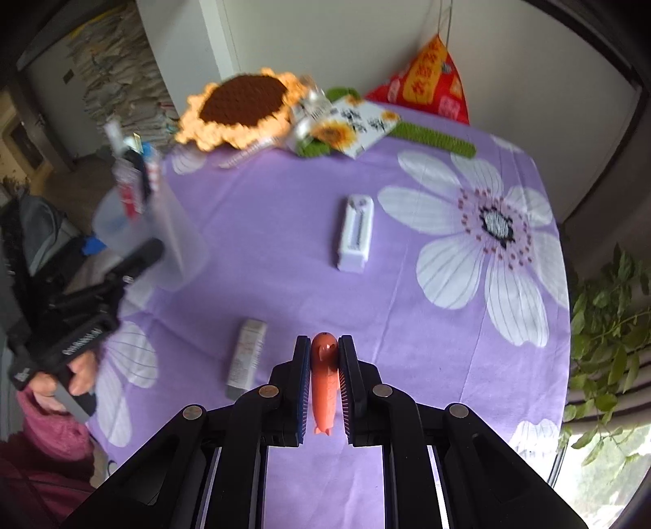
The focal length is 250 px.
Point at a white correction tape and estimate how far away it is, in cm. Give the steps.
Pixel: (356, 232)
Edge pixels: (340, 231), (371, 236)
Apparent span = √((371 - 340)² + (236 - 231)²) = 31 px
Actual span ≈ 2.6 cm
Distance from the camera = focal length · actual span / apparent span = 250 · 2.6 / 31 = 21.0 cm
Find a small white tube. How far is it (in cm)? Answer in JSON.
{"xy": [246, 358], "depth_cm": 17.3}
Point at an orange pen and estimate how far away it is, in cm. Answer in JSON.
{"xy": [324, 387], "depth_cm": 11.9}
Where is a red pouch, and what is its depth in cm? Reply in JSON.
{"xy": [427, 86], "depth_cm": 31.8}
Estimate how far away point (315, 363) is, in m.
0.12
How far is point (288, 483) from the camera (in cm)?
13.7
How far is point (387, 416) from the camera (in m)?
0.07
